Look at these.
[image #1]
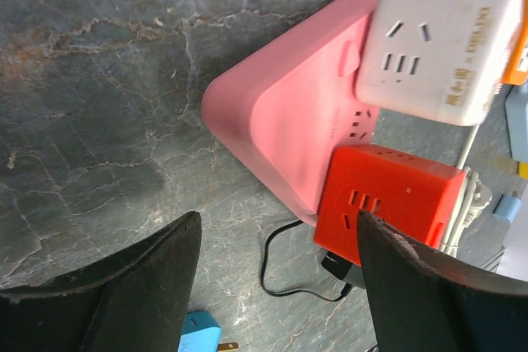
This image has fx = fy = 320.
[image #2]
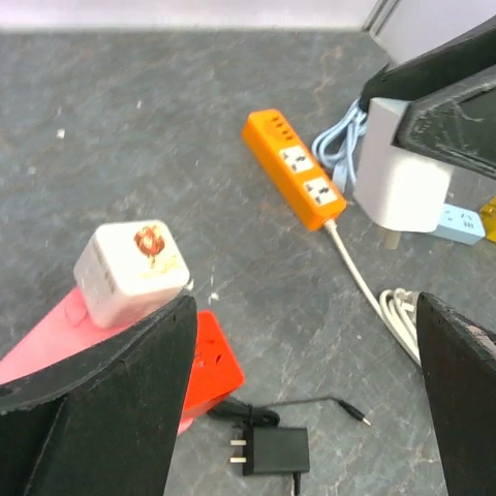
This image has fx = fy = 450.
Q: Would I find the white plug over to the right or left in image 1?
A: right
